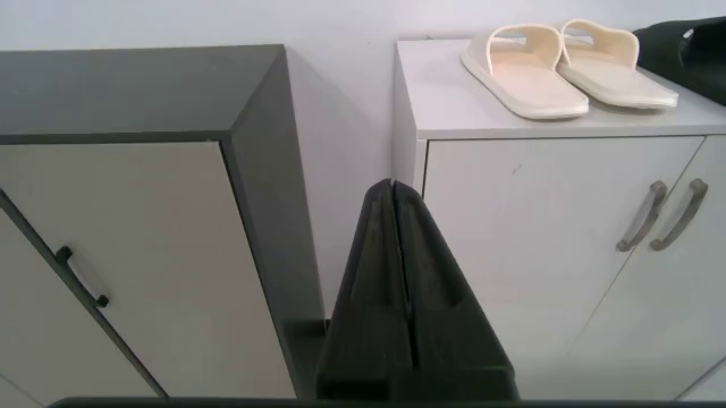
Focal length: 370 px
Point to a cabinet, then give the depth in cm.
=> <545, 237>, 38.0 centimetres
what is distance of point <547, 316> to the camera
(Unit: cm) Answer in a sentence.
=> The distance between the lens and point <547, 316> is 46.6 centimetres.
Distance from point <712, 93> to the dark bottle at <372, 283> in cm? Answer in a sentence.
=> I can't see the dark bottle here.
